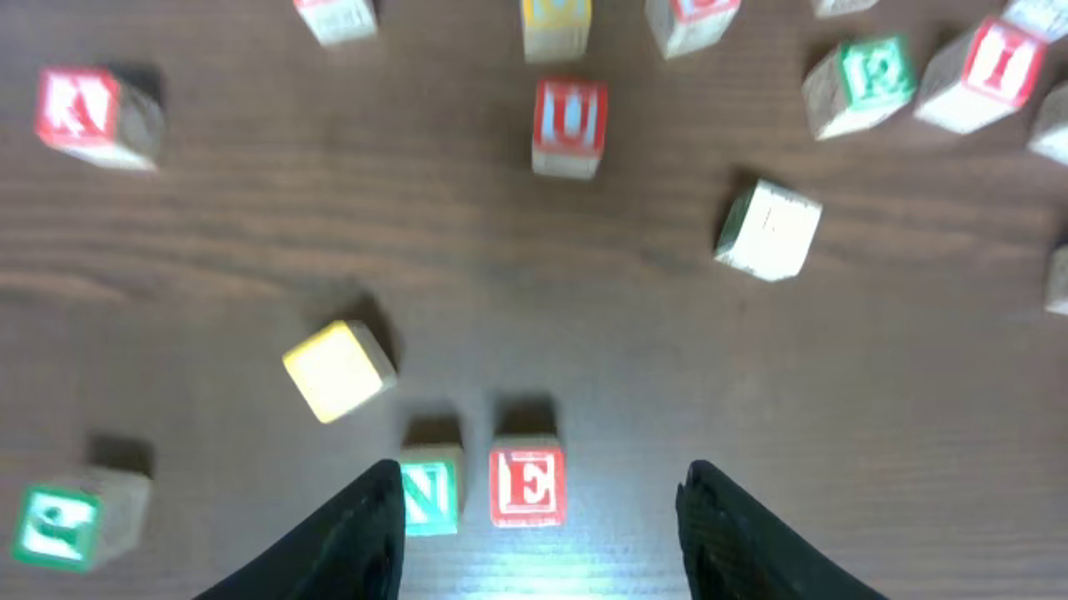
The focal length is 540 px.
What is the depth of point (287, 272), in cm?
25.4
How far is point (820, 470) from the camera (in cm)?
25.3
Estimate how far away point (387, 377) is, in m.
0.234
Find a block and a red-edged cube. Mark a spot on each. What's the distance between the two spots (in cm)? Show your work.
Block: at (980, 75), depth ≈ 23.3 cm
Red-edged cube: at (573, 100), depth ≈ 23.0 cm
Difference across the image ≈ 17.8 cm
Depth difference = 23.3 − 23.0 = 0.3 cm
Straight-line distance = √(difference across the image² + depth difference²) = √(17.8² + 0.3²) = 17.8 cm
